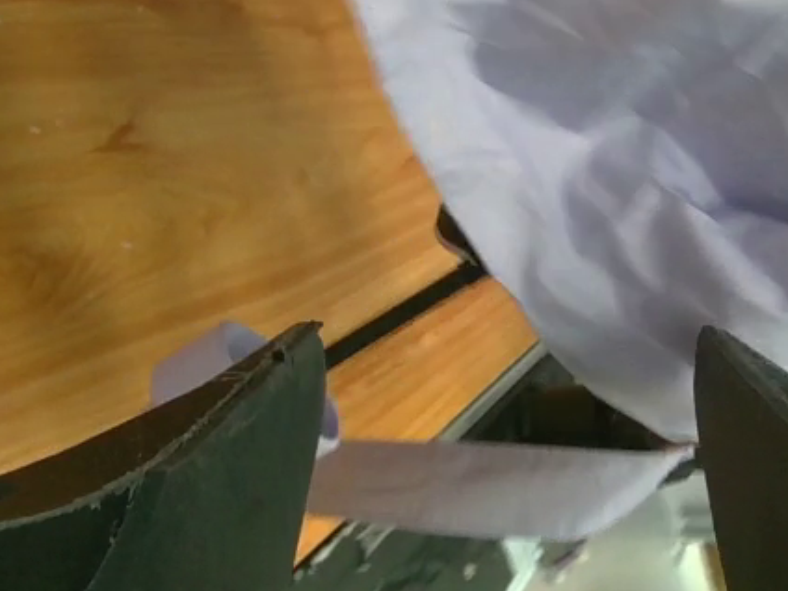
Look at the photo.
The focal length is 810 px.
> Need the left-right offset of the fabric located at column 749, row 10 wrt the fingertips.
39 millimeters to the right
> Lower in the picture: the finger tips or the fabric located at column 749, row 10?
the finger tips
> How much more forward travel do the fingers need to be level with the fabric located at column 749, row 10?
roughly 32 millimeters
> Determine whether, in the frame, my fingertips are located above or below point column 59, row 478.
above
